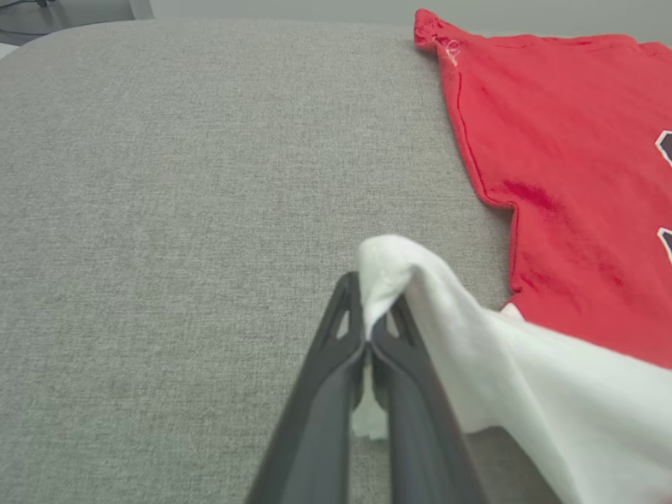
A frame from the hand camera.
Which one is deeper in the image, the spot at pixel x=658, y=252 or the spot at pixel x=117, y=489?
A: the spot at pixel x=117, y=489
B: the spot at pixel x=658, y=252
B
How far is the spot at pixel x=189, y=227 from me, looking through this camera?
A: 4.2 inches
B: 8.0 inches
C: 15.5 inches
B
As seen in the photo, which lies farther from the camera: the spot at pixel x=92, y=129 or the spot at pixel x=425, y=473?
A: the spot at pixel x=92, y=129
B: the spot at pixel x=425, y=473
A
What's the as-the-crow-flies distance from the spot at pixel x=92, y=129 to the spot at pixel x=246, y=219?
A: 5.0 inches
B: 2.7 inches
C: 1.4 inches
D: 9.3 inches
A
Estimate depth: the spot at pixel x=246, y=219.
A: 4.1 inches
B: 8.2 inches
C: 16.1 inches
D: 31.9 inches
B
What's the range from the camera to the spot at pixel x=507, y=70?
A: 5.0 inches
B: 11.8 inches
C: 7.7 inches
B
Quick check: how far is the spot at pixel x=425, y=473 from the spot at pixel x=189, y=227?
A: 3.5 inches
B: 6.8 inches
B
